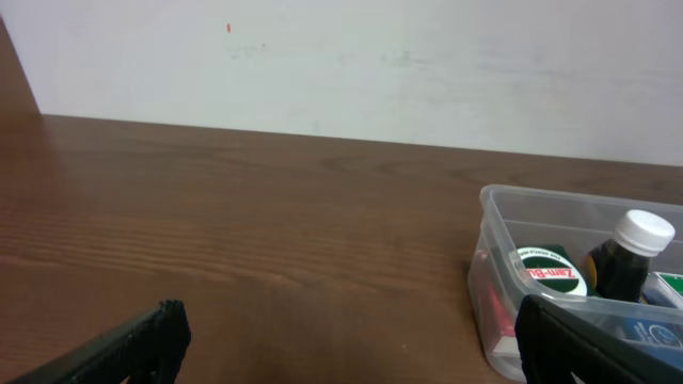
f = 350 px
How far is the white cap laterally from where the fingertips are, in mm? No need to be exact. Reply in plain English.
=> Roughly 206 mm right for the white cap.
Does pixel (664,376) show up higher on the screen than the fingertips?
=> No.
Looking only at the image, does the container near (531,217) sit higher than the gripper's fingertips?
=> Yes.
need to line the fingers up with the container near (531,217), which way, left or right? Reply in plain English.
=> Hmm, right.
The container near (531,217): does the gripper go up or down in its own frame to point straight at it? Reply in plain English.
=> Shift down.
